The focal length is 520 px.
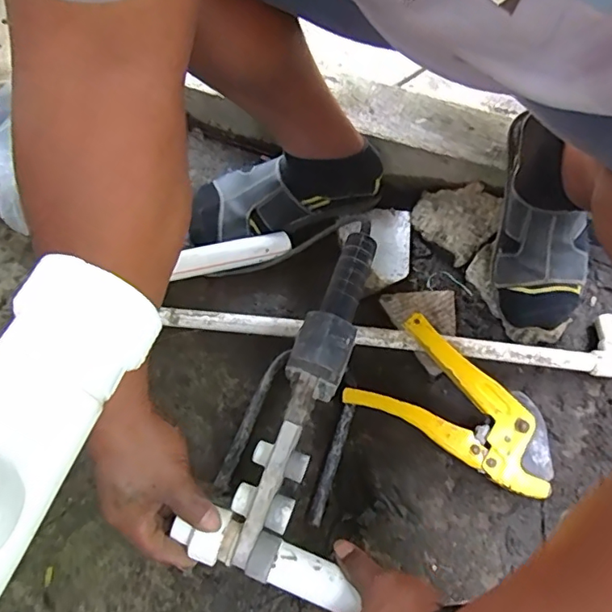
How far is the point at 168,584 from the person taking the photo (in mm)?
479

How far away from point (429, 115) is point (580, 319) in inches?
12.50

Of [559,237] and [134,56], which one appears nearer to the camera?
[134,56]

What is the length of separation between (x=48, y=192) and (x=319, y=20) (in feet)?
0.892

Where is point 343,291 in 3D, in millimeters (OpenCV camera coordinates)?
(36, -14, 499)

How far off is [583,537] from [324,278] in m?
0.422

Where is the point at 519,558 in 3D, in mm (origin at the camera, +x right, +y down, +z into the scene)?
(210, 248, 512)

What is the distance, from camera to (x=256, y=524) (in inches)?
16.43

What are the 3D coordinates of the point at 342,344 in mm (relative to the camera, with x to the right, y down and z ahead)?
(34, 35, 476)

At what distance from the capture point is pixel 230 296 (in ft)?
2.055

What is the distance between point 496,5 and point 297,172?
411mm

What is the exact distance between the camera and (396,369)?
1.955 feet

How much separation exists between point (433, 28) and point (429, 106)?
0.467 m

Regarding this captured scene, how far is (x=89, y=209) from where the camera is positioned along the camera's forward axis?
0.314 meters

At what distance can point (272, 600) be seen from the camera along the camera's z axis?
0.479m

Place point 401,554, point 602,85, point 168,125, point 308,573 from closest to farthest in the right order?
point 602,85 < point 168,125 < point 308,573 < point 401,554

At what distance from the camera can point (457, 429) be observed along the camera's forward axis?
53.8 centimetres

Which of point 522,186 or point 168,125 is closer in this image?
point 168,125

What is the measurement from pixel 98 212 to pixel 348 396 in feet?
1.066

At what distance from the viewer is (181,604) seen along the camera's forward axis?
47.3 centimetres

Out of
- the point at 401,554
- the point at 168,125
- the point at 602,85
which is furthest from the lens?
the point at 401,554

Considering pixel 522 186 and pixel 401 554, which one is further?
pixel 522 186

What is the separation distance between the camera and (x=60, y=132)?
0.933 feet
